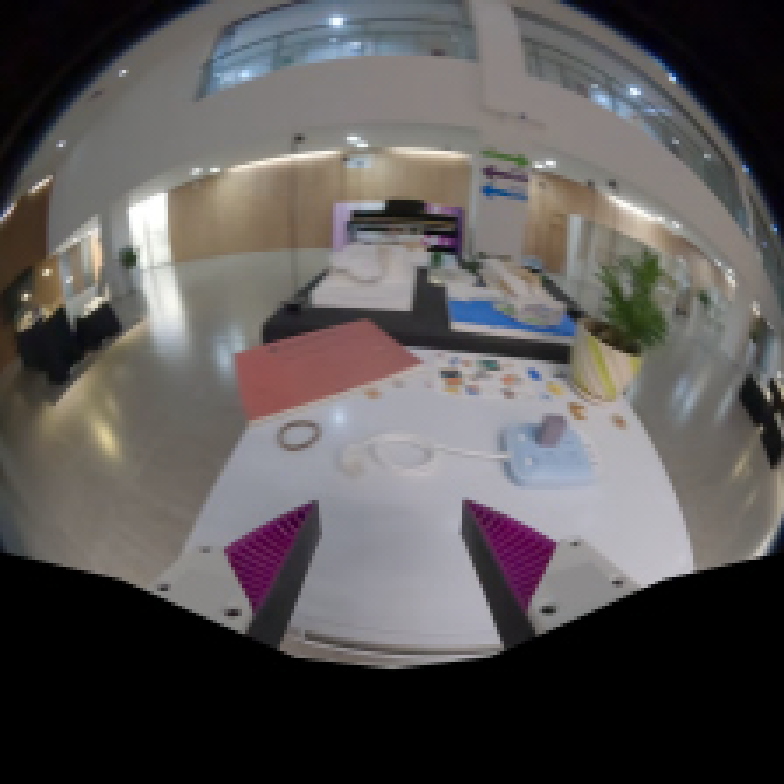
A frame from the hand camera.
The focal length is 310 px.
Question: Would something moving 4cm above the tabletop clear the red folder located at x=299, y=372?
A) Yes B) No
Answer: A)

